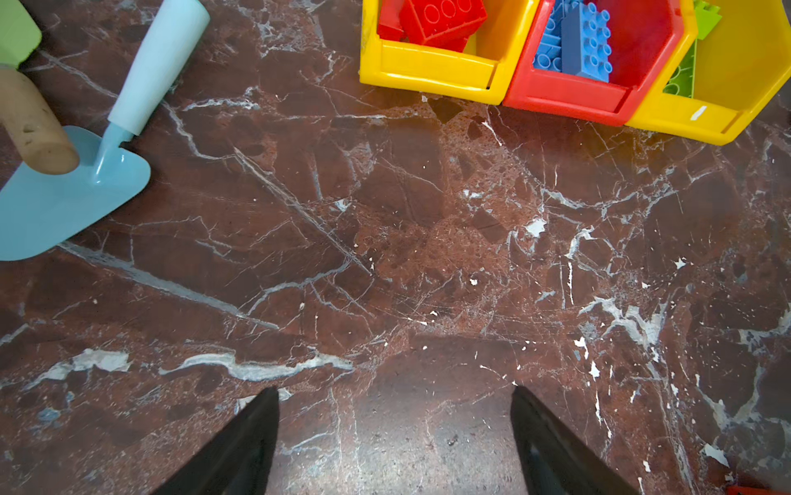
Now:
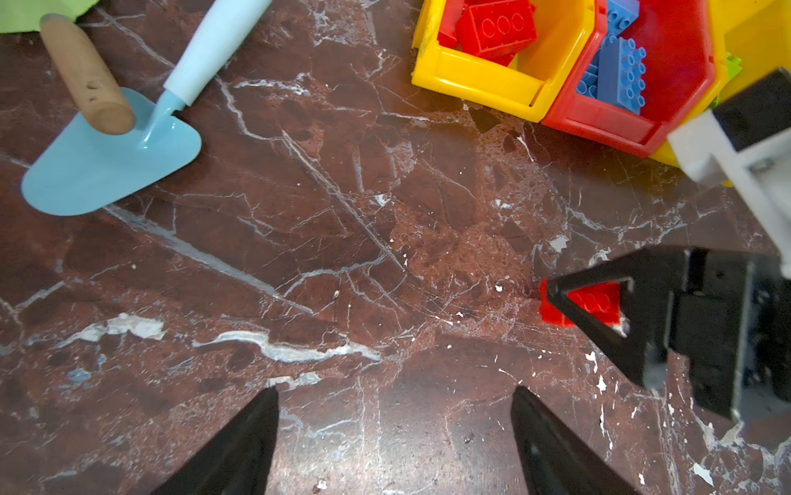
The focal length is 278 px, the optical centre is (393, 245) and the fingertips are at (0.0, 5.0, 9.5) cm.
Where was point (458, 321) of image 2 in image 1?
[432, 320]
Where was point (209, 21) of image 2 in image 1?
[145, 49]
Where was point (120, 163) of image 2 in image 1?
[69, 201]
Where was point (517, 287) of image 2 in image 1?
[494, 278]
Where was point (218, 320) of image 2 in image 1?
[183, 346]
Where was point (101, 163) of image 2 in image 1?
[52, 203]
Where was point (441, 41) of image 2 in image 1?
[382, 35]
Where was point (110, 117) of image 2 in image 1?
[50, 157]
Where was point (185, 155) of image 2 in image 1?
[136, 184]
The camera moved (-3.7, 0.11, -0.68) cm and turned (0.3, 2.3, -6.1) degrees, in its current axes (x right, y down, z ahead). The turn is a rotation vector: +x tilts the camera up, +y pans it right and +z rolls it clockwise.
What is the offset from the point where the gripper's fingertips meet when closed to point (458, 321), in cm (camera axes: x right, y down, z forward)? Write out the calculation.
Match in image 1: (432, 320)
Lens distortion: small
Without the rotation = (432, 320) rotated by (-0.3, -2.3, 6.1) degrees = (413, 324)
Parallax in x = 413 - 458 = -45 px
Pixels from centre = 413 - 393 = 20 px
Depth = (focal length * move right - pixels from centre * move ahead) / parallax = (278 * (-3.7) - 20 * (-0.68)) / (-45) = (-1028.6 - (-13.6)) / (-45) = -1015 / (-45) = 22.6 cm
Right of the camera ~ 5.3 cm
Down from the camera ~ 5.8 cm
Offset = (right, down, depth) - fingertips = (5.3, 5.8, 22.6) - (0.0, 5.0, 9.5) = (5.3, 0.8, 13.1) cm
Would closing now pinch that exact spot? no
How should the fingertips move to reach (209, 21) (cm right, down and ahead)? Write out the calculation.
Match in image 1: (145, 49)
Lens distortion: small
Without the rotation = (145, 49) rotated by (-0.3, -2.3, 6.1) degrees = (149, 18)
Parallax in x = 149 - 209 = -60 px
Pixels from centre = 149 - 393 = -244 px
Depth = (focal length * move right - pixels from centre * move ahead) / parallax = (278 * (-3.7) - (-244) * (-0.68)) / (-60) = (-1028.6 - 165.92) / (-60) = -1194.52 / (-60) = 19.9 cm
Right of the camera ~ -13.2 cm
Down from the camera ~ -15.1 cm
Offset = (right, down, depth) - fingertips = (-13.2, -15.1, 19.9) - (0.0, 5.0, 9.5) = (-13.2, -20.1, 10.4) cm
Would closing now pinch that exact spot? no
